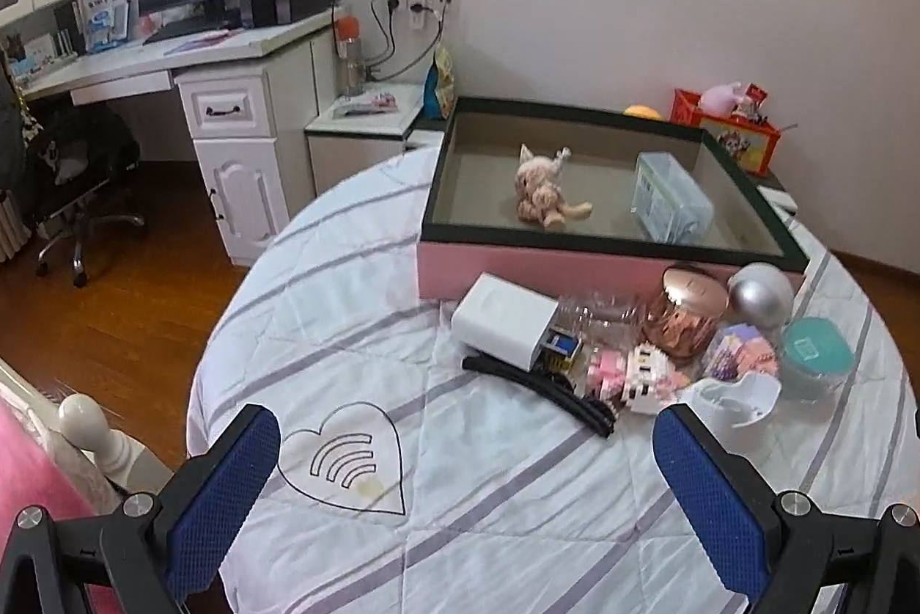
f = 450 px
In the camera's view, should the gripper head left or right to get from the silver ball to the white adapter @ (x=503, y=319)?
=> left
Suppose the silver ball gets bumped rightward in the photo. Does that move it toward the centre?
=> no
Is the teal-lidded container @ (x=817, y=359) lost if only the left half of the frame is kept?
=> yes
